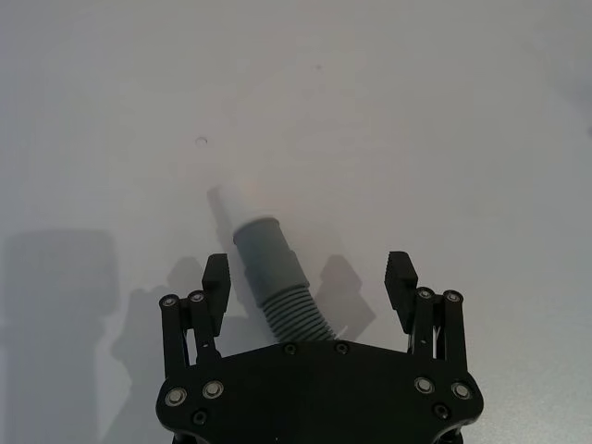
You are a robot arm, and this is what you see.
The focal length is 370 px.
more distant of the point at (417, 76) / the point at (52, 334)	point at (417, 76)
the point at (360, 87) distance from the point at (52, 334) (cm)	22.9
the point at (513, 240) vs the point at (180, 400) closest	point at (180, 400)
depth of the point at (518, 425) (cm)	16.9
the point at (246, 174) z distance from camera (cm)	21.6
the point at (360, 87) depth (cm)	23.8
